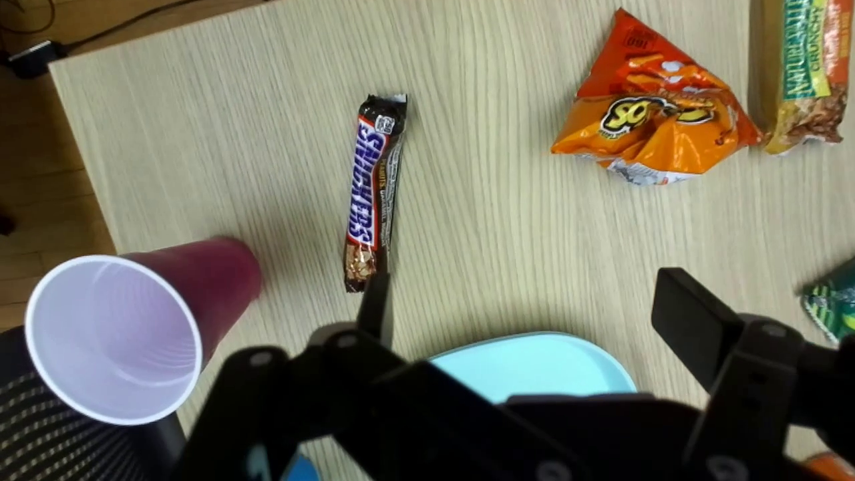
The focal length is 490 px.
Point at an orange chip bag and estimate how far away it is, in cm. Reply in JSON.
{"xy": [657, 122], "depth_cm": 27.1}
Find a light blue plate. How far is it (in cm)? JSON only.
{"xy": [538, 363], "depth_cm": 36.1}
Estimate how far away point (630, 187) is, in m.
0.333
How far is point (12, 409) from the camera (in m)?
0.485
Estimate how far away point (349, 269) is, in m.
0.335
